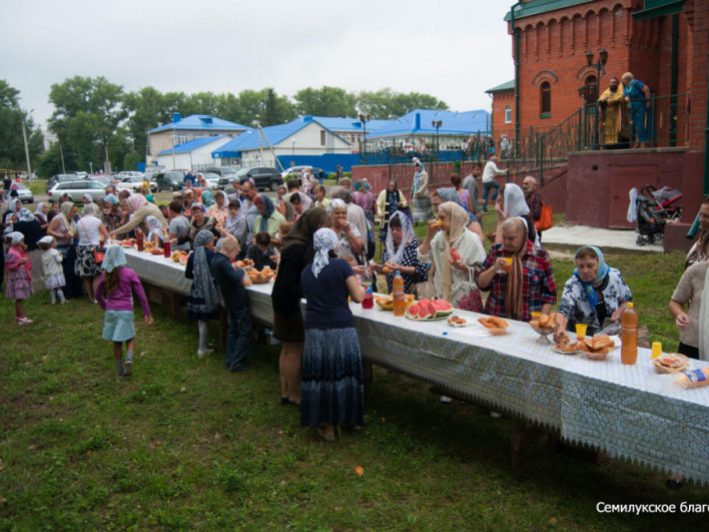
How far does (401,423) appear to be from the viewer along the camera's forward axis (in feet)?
16.5

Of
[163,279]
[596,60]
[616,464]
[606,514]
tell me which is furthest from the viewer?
[596,60]

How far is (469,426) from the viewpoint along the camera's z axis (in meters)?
4.91

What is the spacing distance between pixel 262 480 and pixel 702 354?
331cm

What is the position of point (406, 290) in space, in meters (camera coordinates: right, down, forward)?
(0.59, 0.27, 6.30)

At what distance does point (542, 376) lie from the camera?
3540mm

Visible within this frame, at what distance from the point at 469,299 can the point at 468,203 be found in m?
6.61

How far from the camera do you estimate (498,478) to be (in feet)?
13.3

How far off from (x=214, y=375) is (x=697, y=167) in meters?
9.27

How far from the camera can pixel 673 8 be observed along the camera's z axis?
1216 centimetres

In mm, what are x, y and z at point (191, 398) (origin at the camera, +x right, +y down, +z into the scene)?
(-1706, 1387, 5869)

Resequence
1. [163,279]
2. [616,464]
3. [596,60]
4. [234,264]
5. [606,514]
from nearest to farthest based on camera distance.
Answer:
[606,514], [616,464], [234,264], [163,279], [596,60]

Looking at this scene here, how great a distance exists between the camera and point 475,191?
14.5 metres

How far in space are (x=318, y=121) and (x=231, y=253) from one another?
6435 cm

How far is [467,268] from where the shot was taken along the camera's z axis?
17.5 feet

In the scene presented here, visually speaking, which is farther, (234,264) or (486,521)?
(234,264)

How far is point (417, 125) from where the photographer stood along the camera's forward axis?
2170 inches

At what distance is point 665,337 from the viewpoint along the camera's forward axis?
653 centimetres

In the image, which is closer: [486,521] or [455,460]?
[486,521]

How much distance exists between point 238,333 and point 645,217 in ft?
28.7

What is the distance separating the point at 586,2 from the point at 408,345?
73.7 feet

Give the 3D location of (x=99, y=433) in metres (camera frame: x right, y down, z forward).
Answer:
(-2.32, 1.52, 5.12)

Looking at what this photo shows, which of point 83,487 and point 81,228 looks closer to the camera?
point 83,487
